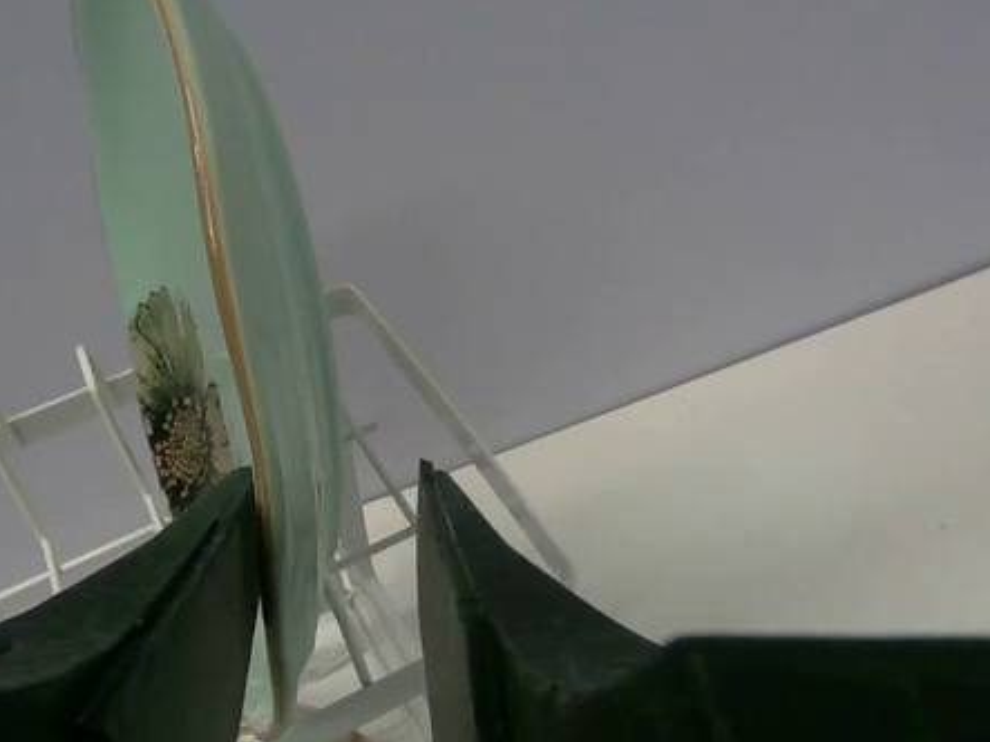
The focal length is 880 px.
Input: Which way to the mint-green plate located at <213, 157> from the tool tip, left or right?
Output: Left
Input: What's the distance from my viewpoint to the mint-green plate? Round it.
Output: 13 cm
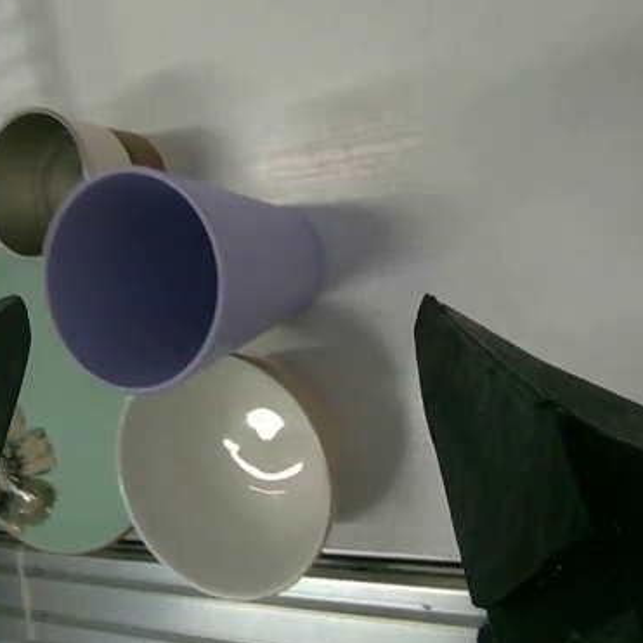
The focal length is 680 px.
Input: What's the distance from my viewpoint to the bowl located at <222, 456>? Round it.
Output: 38 cm
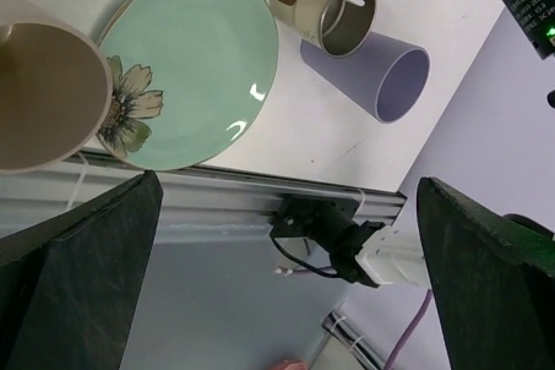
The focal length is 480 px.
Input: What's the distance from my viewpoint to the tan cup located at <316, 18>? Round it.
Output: 44 cm
